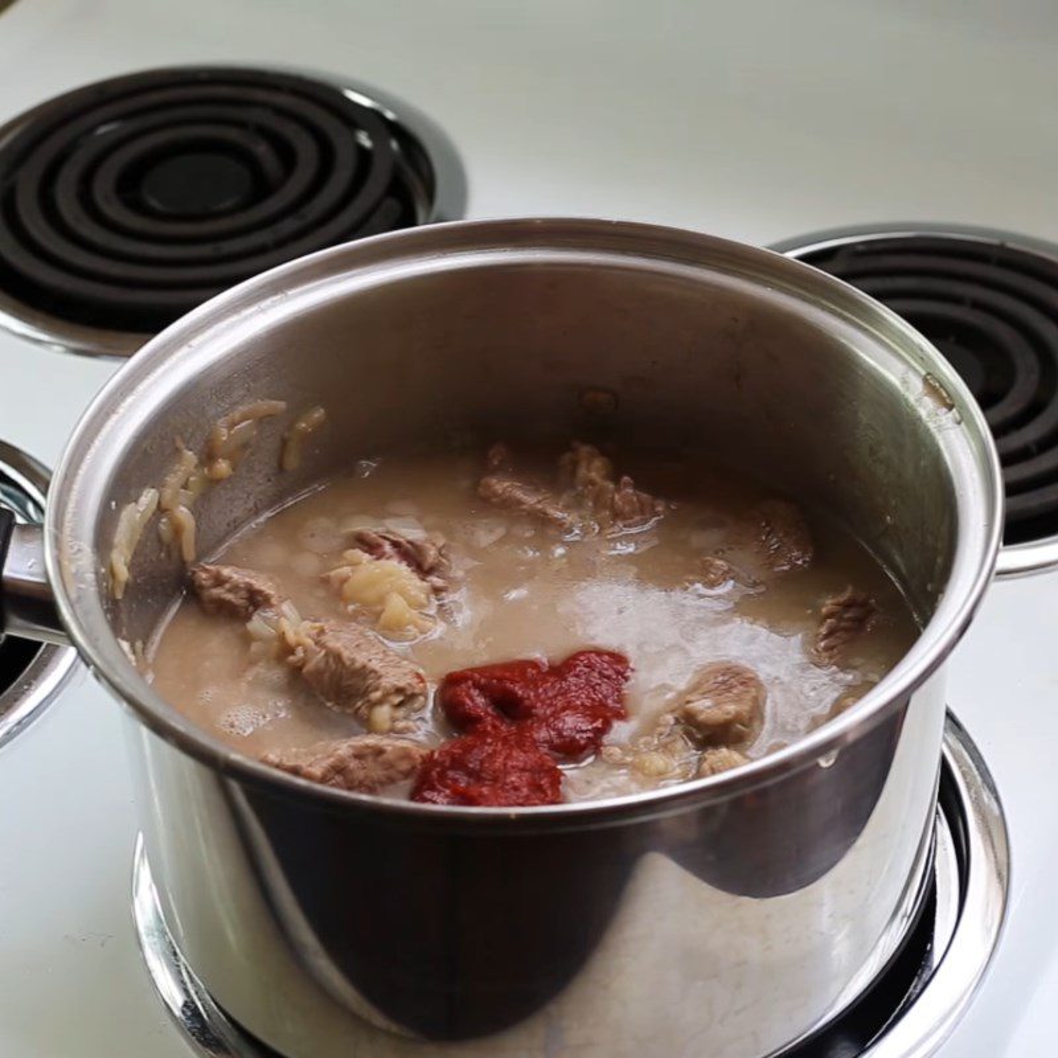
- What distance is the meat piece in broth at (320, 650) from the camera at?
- approx. 55.5cm
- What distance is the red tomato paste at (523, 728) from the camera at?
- approx. 53.3cm
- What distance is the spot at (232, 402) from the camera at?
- approx. 57.5cm
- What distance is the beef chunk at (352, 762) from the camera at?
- approx. 51.9cm
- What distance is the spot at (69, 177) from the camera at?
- approx. 72.4cm
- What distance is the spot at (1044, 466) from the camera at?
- approx. 60.7cm
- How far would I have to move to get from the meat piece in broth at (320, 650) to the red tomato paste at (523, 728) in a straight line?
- approx. 5.2cm
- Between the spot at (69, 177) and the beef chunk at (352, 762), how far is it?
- approx. 27.2cm
